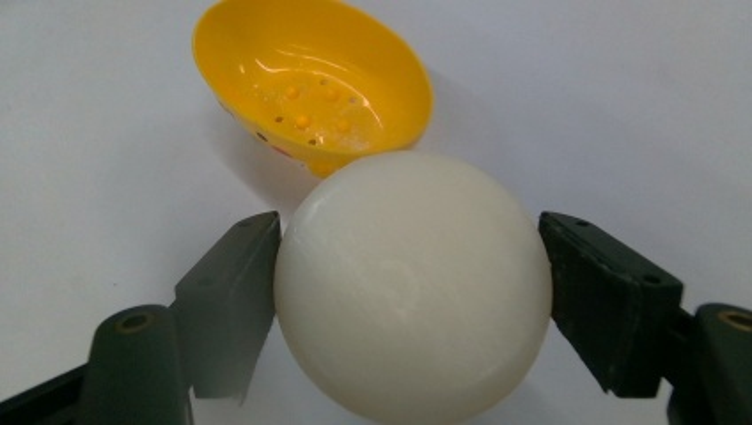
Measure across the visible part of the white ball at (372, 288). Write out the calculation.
Real size ≈ 5.7 cm
Edge pixels: (275, 288), (550, 288)
Size in pixels = 550 − 275 = 275 px
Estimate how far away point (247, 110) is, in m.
0.192
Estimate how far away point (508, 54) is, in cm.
22.8
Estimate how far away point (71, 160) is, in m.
0.224
